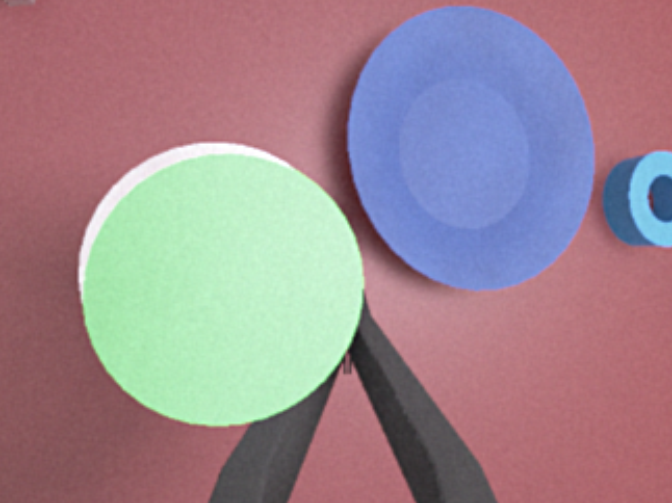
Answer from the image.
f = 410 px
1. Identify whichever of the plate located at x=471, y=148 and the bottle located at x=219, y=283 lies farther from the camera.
the plate
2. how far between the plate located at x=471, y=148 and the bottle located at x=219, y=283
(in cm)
about 23 centimeters
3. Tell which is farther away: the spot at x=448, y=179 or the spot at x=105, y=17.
the spot at x=448, y=179
